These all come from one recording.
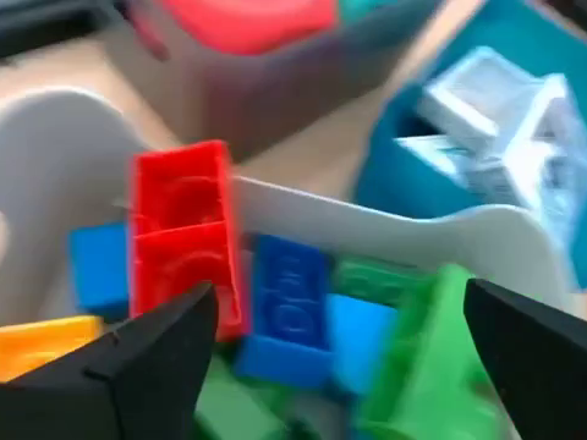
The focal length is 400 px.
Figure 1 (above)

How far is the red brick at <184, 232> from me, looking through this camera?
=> 126 mm.
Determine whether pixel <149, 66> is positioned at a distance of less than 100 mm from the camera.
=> Nope.
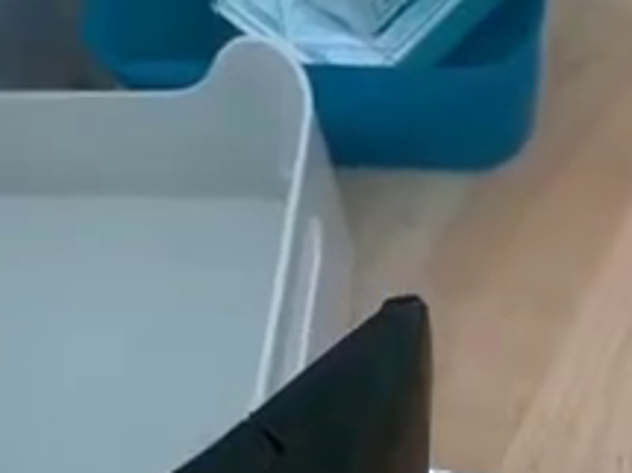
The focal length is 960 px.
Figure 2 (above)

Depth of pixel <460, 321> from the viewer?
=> 275 mm.
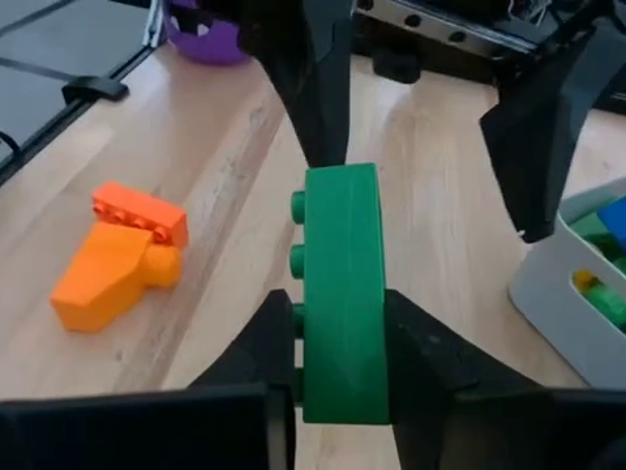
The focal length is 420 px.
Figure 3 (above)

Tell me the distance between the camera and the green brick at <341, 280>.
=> 97 mm.
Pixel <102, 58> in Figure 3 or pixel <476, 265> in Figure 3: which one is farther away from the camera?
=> Pixel <102, 58> in Figure 3.
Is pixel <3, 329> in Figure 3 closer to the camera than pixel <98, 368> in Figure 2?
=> Yep.
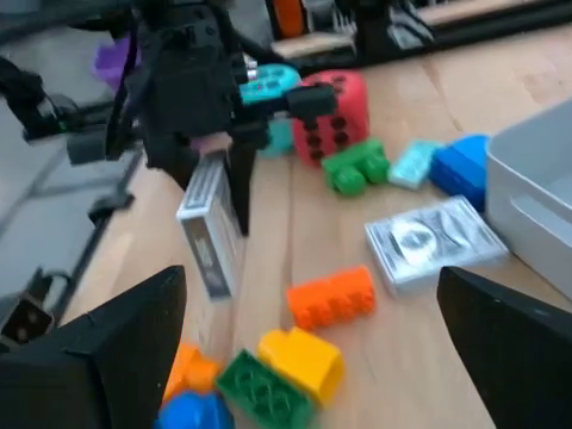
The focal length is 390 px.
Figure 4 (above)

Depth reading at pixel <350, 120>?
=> 393 mm.
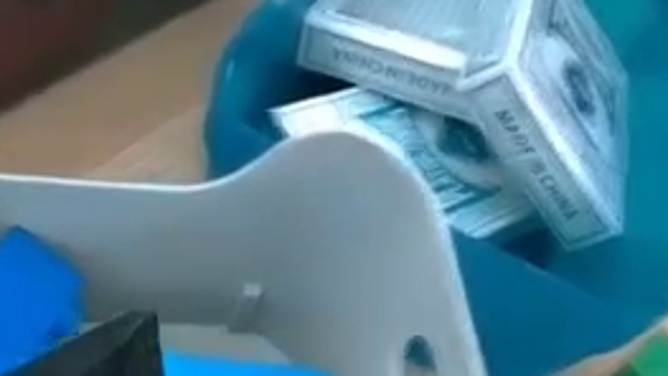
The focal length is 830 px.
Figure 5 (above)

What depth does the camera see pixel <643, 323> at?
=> 192 mm.
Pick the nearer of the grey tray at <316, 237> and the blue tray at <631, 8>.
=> The grey tray.
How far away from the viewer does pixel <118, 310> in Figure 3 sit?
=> 251 mm.
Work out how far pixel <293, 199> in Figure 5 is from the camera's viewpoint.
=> 183 mm.
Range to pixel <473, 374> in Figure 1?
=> 133 mm.
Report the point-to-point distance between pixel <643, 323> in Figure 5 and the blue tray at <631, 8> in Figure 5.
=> 165 mm.
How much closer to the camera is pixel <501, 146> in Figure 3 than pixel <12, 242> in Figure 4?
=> 1835 mm.
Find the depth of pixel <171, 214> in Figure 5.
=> 186 mm.
